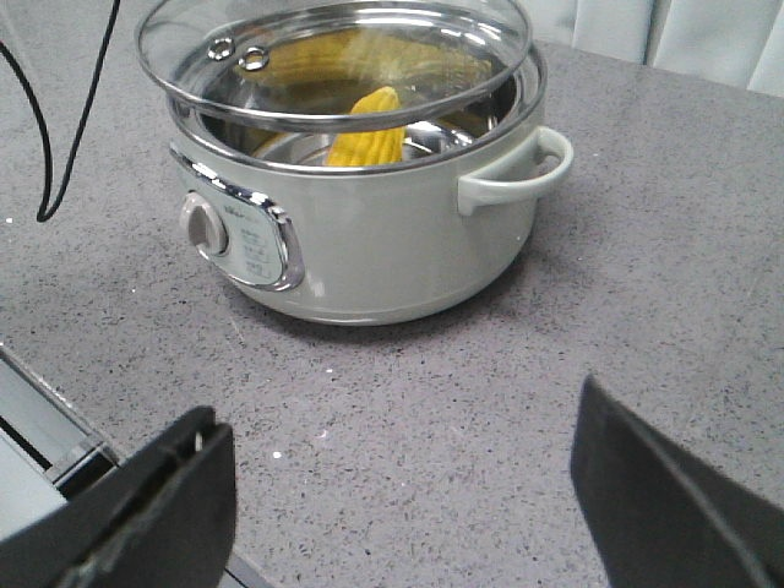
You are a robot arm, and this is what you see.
Camera view: the yellow corn at (371,147) left or right of the gripper?
A. left
B. right

A

If the gripper moves 500 mm in the direction it points, is it still short of the yellow corn at (371,147), or not?
A. No
B. Yes

A

Based on the hand-eye camera, up or down to aim at the yellow corn at (371,147)?
A. up
B. down

A

